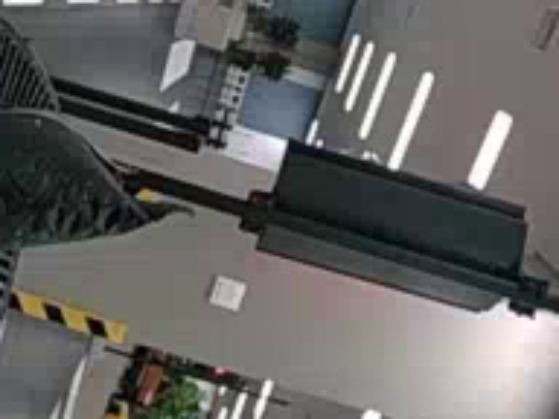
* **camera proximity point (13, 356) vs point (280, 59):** point (13, 356)
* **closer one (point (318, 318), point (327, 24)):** point (318, 318)
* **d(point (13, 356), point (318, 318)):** 254 cm
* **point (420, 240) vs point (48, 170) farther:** point (420, 240)
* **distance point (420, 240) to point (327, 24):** 845 cm
